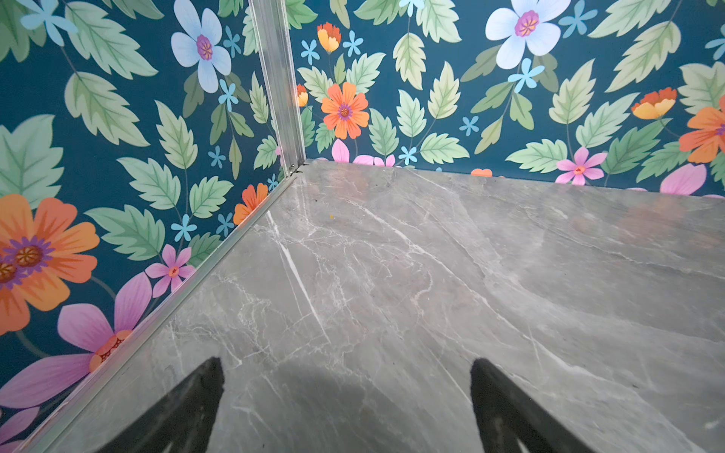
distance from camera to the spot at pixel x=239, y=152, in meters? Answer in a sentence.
From the lens, the spot at pixel x=239, y=152 is about 0.398 meters away.
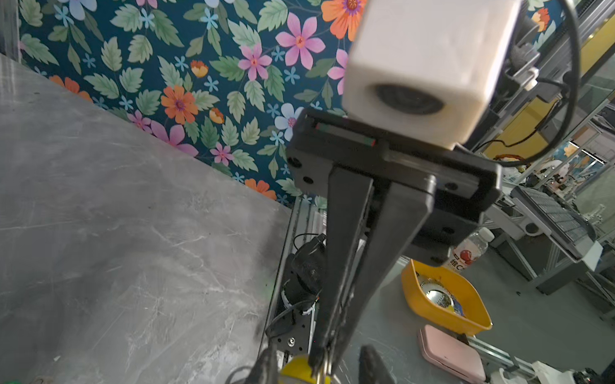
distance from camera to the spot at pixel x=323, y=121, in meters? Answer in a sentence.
From the lens, the spot at pixel x=323, y=121 is about 0.140 meters away.
